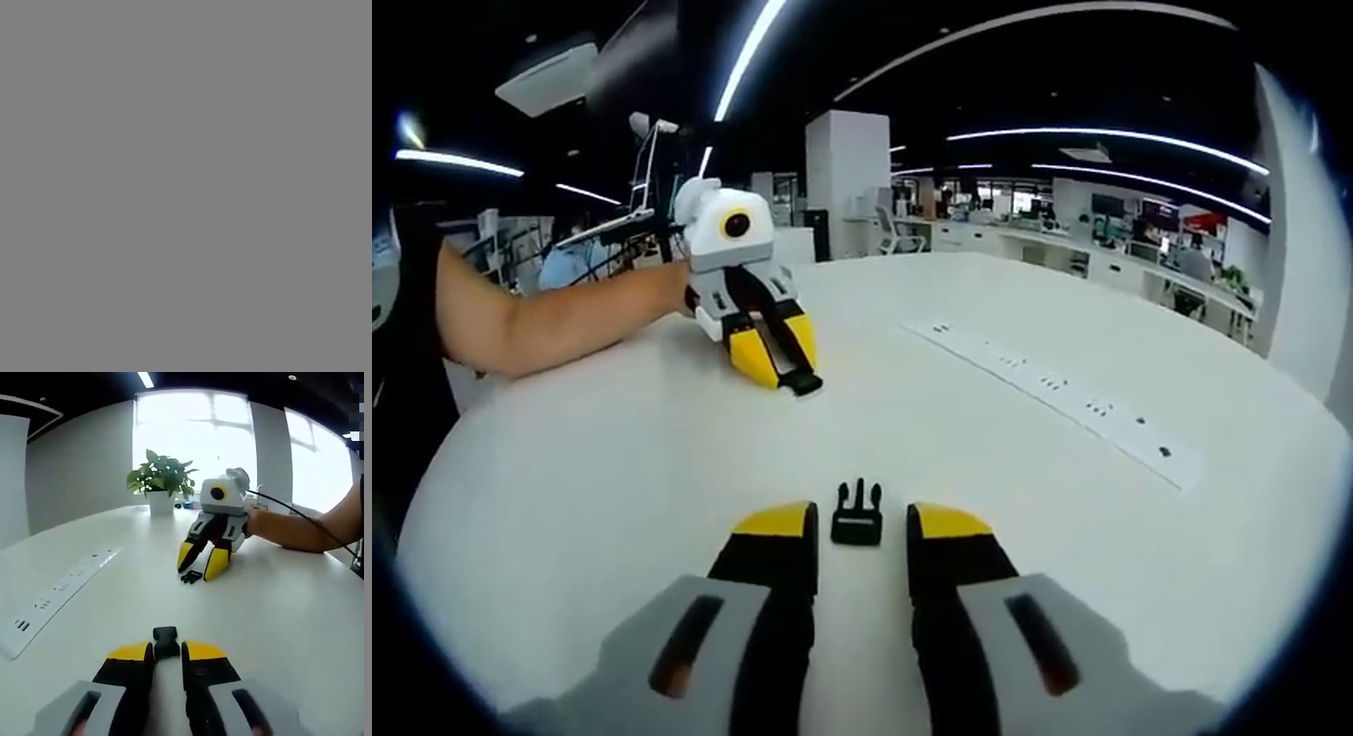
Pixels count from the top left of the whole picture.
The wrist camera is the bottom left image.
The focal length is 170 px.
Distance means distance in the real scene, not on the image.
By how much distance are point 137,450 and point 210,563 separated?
247.8 centimetres

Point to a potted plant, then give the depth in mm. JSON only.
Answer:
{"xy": [159, 484], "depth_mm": 735}

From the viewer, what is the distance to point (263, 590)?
0.198 metres

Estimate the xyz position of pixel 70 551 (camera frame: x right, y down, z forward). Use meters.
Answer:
(-0.252, -0.009, 0.321)

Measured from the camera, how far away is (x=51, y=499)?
1.933 m

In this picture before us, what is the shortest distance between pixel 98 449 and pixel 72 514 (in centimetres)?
107.9

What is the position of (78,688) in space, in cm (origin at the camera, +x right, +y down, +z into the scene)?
(-4.3, 5.9, 4.5)

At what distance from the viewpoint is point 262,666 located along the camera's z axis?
0.095m

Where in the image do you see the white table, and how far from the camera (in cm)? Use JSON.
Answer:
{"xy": [282, 610], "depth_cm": 15.6}

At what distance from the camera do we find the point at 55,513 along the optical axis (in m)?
2.029

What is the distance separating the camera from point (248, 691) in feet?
0.164

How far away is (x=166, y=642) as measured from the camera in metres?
0.116

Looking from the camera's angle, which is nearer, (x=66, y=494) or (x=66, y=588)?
(x=66, y=588)

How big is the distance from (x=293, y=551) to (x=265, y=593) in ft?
0.826

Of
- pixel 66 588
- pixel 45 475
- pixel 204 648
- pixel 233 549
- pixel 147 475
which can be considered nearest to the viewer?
pixel 204 648

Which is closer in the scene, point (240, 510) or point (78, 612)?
point (78, 612)

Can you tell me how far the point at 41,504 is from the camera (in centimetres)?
179.2

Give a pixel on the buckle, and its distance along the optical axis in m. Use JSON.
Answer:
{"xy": [166, 642], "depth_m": 0.116}

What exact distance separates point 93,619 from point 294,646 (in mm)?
193

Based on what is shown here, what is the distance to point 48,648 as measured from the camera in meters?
0.093
